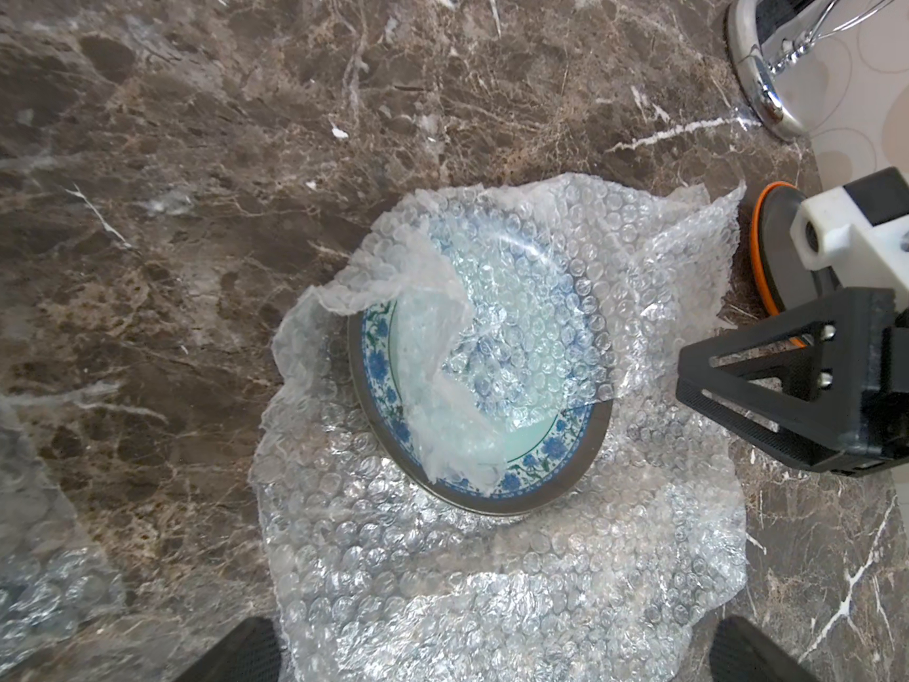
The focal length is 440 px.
Distance from the fingertips to the orange plate at <763, 260>: 37.6 cm.
